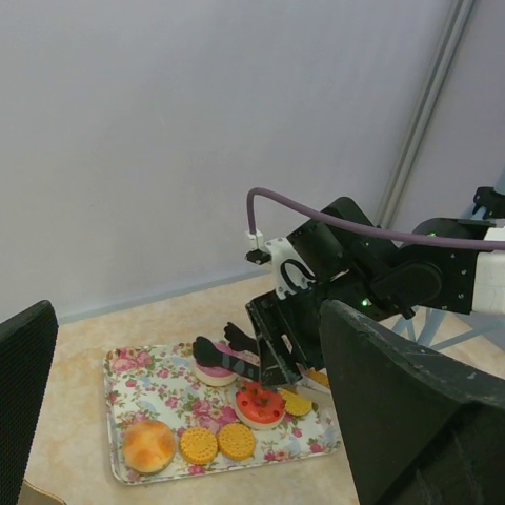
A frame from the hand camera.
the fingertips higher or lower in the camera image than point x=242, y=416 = higher
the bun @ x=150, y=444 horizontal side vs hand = left
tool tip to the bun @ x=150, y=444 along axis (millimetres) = 91
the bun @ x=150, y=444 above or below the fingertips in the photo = below
